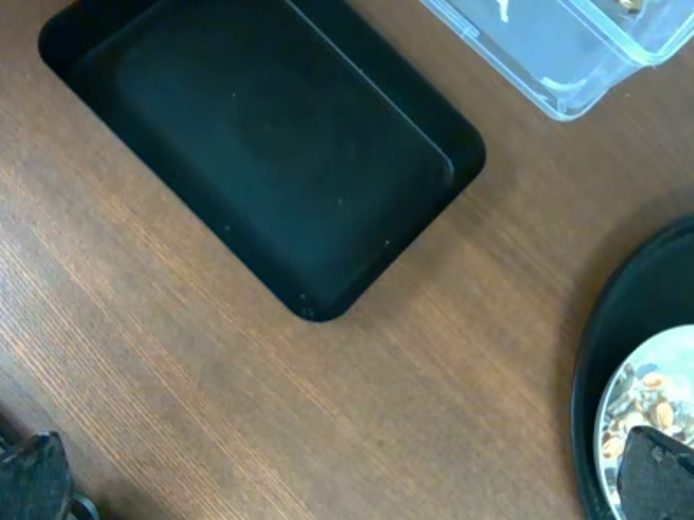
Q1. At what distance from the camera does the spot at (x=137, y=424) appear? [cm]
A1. 37.0

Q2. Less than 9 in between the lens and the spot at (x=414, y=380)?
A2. No

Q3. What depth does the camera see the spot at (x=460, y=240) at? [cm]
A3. 43.6

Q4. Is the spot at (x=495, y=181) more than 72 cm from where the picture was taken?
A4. No

